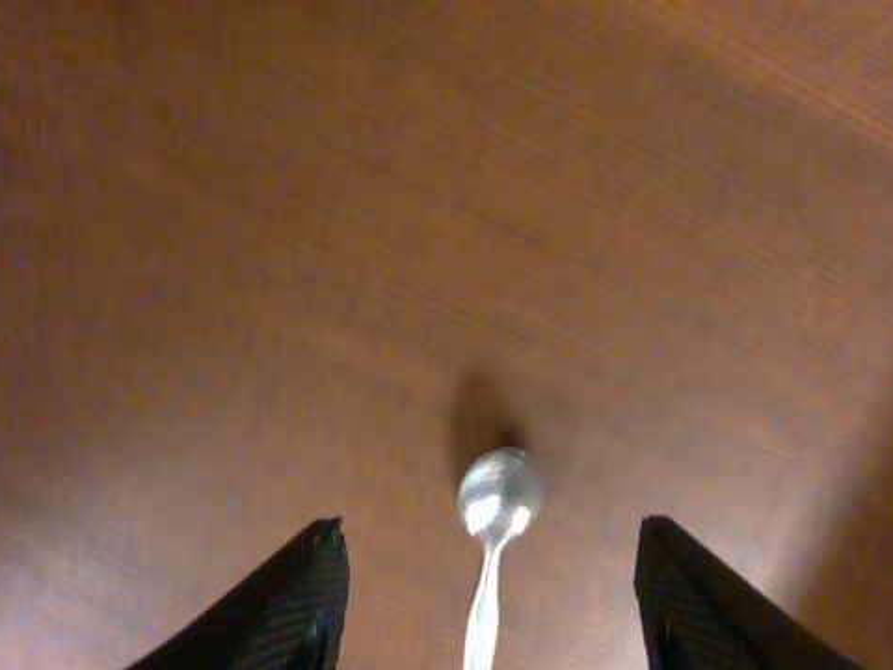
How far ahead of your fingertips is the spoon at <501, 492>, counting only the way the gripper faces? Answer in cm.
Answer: 8.2
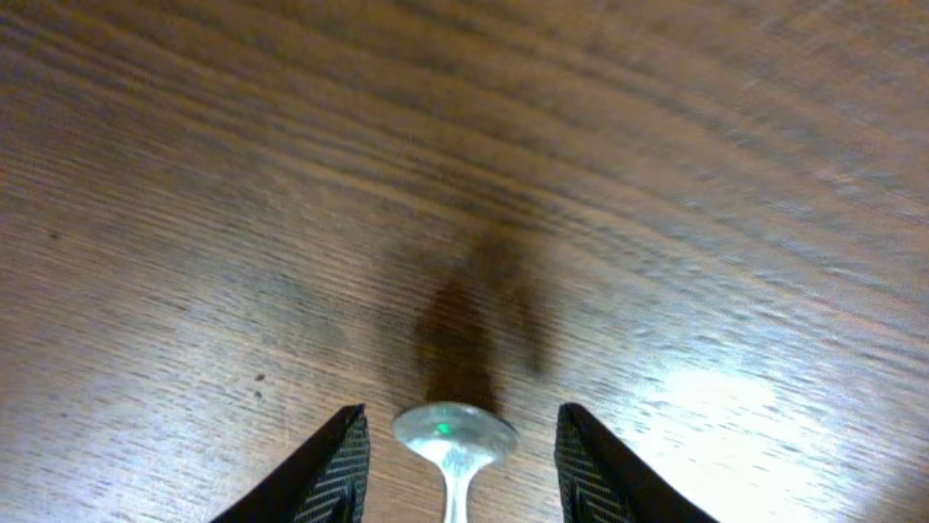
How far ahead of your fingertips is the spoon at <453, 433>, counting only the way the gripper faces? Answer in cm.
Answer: 0.7
